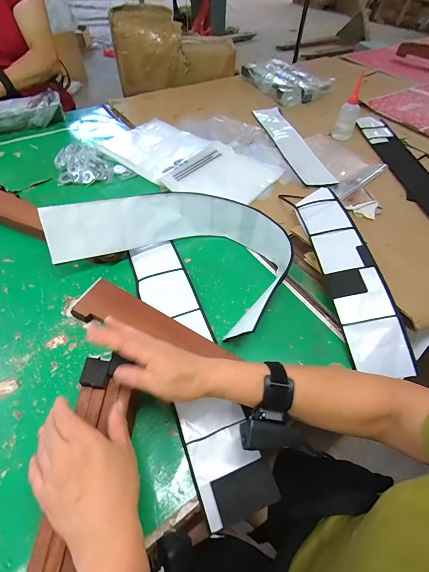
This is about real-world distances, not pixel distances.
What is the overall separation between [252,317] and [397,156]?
2.507 ft

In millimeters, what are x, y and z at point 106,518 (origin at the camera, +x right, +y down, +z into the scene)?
(-96, 206, 249)

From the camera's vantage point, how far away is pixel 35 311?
0.497 metres

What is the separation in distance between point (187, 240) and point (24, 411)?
418mm

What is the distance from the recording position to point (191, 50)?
1219mm

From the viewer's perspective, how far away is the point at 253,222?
1.861ft

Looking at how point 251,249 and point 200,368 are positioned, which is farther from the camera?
point 251,249

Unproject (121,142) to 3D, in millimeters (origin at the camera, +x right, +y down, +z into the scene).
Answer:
(-304, -469, 917)

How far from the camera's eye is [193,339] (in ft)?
1.497

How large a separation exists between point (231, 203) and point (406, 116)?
941mm

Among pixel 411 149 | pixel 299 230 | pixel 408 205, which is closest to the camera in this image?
pixel 299 230

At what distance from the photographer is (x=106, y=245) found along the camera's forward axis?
0.542 metres

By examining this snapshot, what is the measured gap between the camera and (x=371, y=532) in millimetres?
247

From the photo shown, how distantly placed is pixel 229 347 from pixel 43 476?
0.940ft

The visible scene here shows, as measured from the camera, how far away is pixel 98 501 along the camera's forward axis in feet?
0.835

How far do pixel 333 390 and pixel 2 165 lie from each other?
974 mm

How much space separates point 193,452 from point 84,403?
0.508 ft

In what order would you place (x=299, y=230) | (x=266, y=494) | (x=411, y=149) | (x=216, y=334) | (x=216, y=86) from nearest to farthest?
(x=266, y=494), (x=216, y=334), (x=299, y=230), (x=411, y=149), (x=216, y=86)

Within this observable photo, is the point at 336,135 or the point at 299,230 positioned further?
the point at 336,135

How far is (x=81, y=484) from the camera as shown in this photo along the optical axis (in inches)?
10.15

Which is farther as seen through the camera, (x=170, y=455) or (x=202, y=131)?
(x=202, y=131)

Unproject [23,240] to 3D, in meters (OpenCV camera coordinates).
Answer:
(-0.405, -0.098, 0.596)

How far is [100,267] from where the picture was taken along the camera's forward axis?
56.9cm
